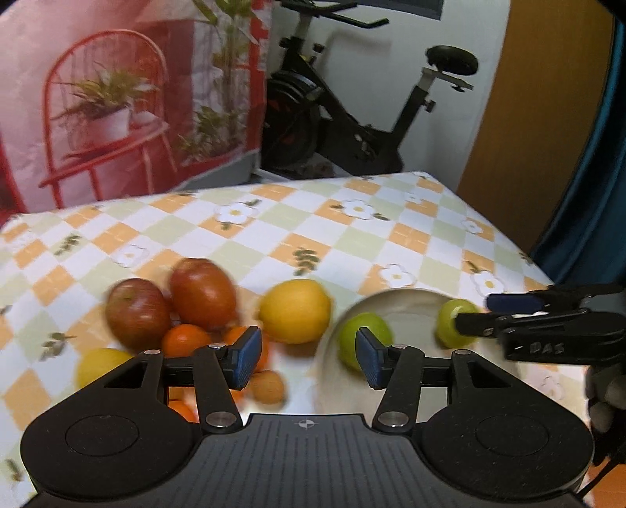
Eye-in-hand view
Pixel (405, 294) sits 28 cm from the camera.
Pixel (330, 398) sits 21 cm from the camera.
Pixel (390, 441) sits 5 cm from the camera.
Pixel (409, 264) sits 35 cm from the camera.
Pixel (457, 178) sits 129 cm from the camera.
